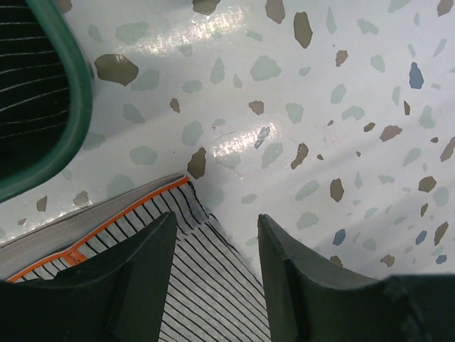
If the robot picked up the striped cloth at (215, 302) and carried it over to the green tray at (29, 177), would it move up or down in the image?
up
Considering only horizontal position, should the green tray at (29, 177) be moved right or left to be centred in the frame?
right
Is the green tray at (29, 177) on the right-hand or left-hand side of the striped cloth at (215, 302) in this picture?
left
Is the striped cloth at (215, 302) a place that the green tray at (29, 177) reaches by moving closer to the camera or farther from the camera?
farther
